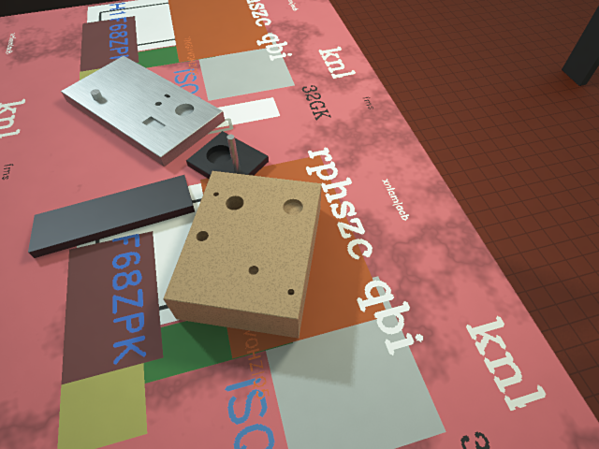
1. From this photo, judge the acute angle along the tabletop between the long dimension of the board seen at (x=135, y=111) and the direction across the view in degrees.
Roughly 38 degrees
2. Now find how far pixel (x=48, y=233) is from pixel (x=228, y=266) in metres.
Roughly 0.183 m
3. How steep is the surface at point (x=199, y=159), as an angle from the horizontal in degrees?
Roughly 0 degrees
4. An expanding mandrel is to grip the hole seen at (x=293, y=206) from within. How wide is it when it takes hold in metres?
Roughly 0.017 m
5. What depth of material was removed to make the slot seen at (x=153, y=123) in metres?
Roughly 0.003 m
